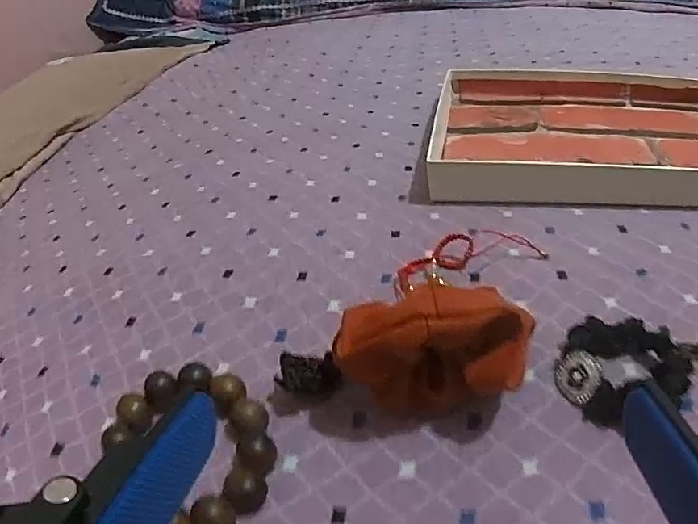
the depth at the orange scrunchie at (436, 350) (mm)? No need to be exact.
around 201mm
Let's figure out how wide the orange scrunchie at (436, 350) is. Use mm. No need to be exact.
around 83mm
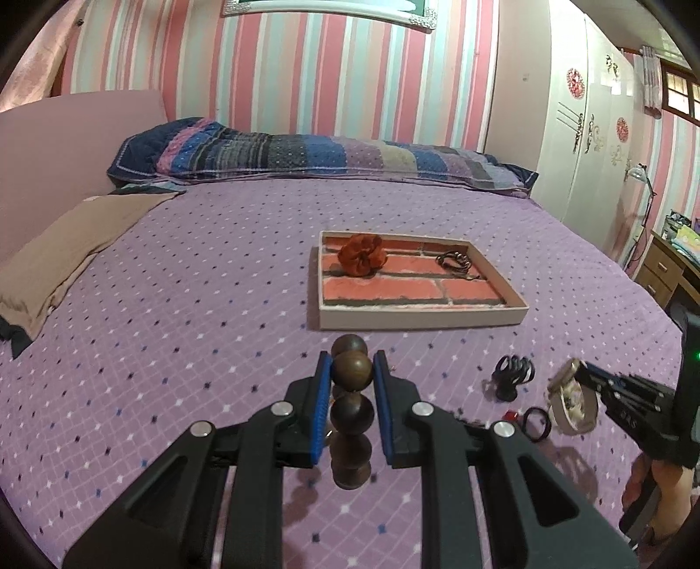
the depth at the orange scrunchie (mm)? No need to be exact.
around 450mm
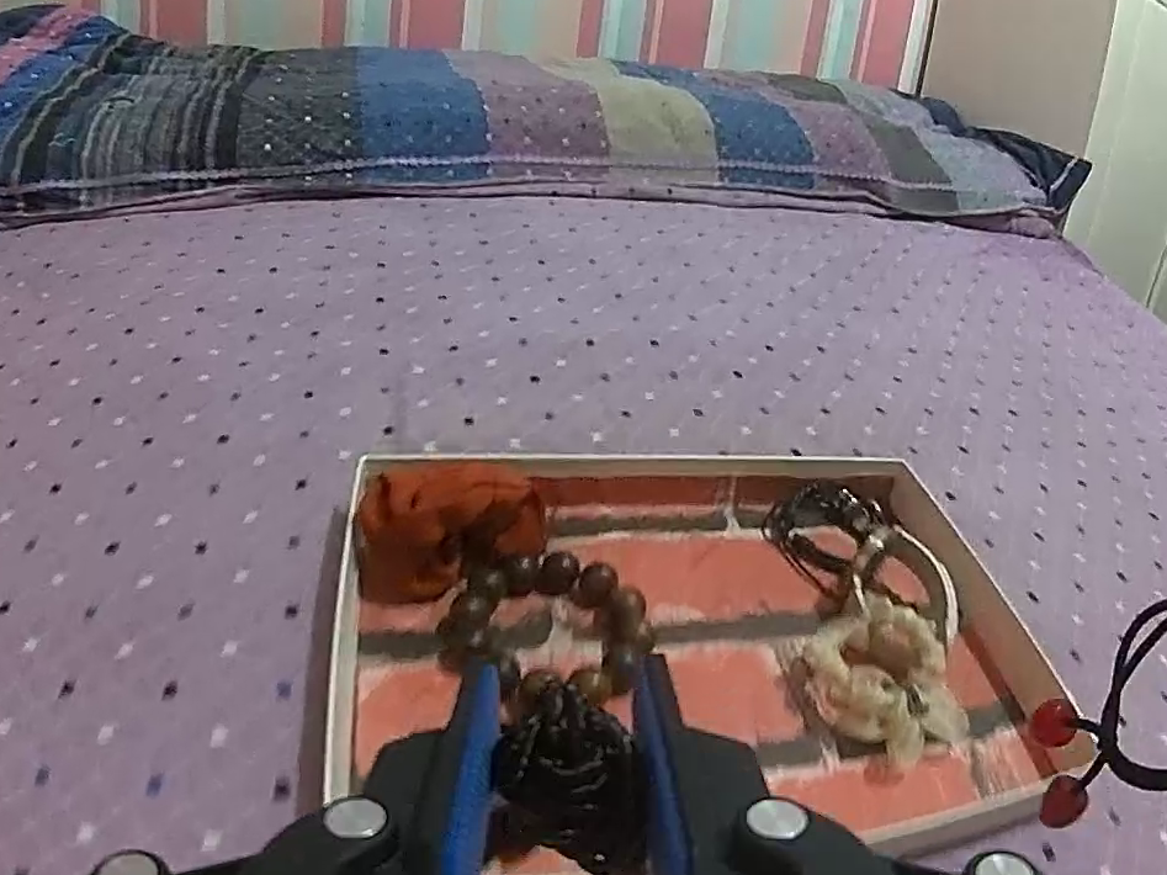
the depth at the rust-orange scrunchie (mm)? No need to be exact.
around 337mm
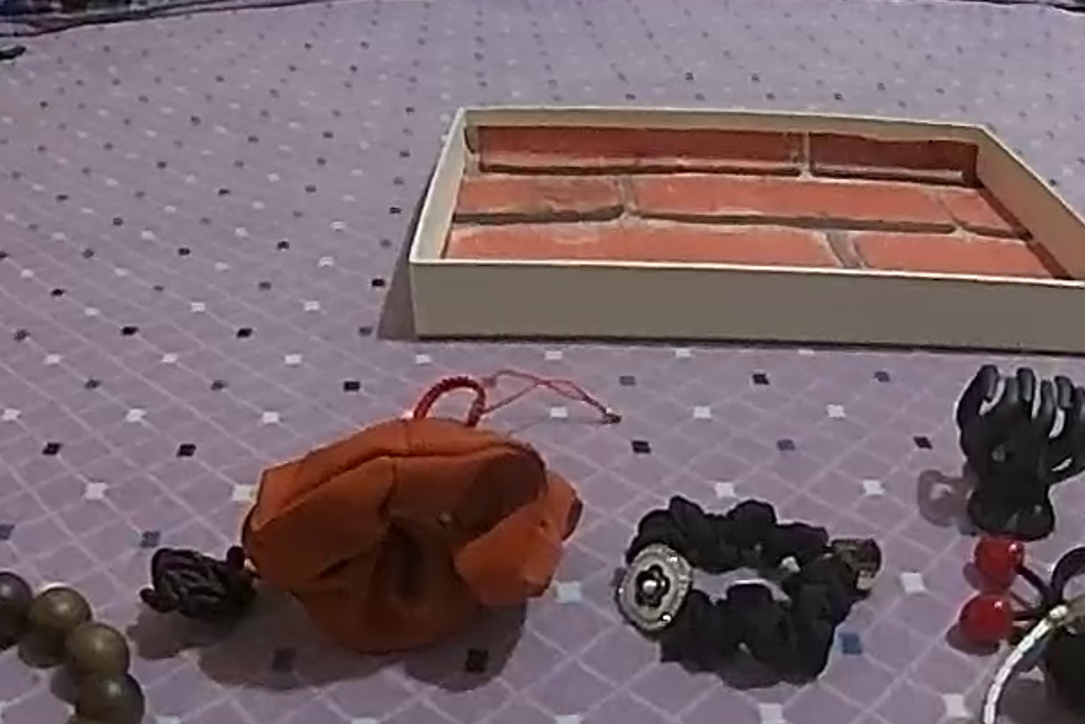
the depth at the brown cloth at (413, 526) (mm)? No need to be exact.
around 288mm
